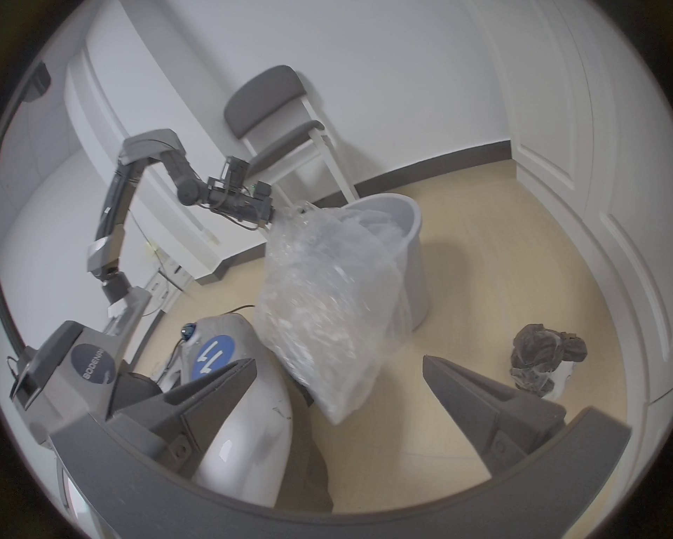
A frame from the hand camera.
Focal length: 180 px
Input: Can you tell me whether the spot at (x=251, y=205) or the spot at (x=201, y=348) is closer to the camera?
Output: the spot at (x=201, y=348)
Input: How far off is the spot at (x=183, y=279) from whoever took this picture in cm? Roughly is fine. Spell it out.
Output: two hundred nineteen centimetres
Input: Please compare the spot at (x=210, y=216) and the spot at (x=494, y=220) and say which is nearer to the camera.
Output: the spot at (x=494, y=220)
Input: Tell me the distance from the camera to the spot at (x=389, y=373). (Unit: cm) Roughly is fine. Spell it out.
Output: thirty-four centimetres
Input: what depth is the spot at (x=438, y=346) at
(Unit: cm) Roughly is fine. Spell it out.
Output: thirty-two centimetres
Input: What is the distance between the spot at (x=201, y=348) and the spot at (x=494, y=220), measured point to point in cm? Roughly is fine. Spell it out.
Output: seventy-nine centimetres
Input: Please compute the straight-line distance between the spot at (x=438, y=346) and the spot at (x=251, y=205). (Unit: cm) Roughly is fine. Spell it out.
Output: fifty centimetres
